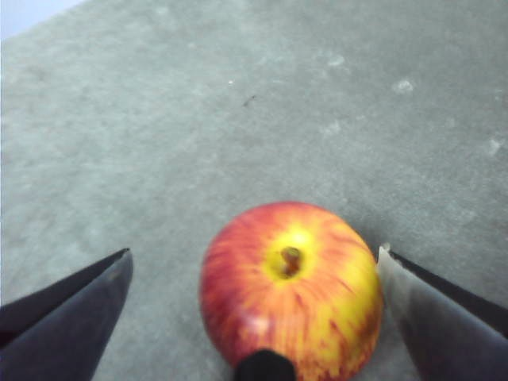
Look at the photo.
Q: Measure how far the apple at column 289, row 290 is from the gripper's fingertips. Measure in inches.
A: 0.8
